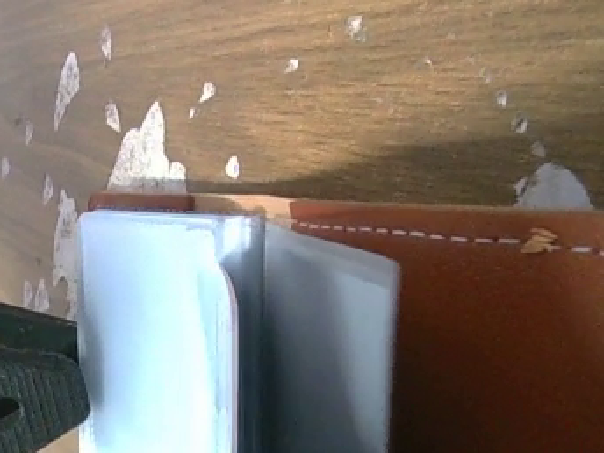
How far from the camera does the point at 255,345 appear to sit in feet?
0.350

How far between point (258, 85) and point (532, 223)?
67mm

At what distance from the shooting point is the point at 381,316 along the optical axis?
3.37 inches

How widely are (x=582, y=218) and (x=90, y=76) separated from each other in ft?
0.499

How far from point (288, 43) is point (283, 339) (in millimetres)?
51

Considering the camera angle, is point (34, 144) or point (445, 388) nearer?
point (445, 388)

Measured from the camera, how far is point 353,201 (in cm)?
10.7

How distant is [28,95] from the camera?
0.232 metres

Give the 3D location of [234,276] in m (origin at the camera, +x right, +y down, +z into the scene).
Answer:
(-0.011, 0.008, 0.108)

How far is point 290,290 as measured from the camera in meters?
0.101

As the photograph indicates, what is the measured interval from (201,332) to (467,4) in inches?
2.54

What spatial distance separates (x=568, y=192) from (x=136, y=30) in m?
0.117

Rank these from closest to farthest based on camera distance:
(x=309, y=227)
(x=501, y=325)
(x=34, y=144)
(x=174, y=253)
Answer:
(x=501, y=325) → (x=309, y=227) → (x=174, y=253) → (x=34, y=144)

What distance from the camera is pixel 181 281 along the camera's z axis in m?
0.122

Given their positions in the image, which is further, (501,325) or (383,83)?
(383,83)

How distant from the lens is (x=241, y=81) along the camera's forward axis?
0.427 feet

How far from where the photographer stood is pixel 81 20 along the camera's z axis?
0.191 metres

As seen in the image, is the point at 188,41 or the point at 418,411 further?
the point at 188,41

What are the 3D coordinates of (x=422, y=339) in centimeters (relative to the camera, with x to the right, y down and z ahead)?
(1.4, 1.4, 8.4)

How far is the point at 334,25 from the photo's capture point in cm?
11.0

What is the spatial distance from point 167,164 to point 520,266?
99 mm

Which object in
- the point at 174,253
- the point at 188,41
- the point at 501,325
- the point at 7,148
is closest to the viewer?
the point at 501,325

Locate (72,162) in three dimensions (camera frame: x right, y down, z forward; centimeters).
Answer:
(-6.8, -1.9, 20.1)
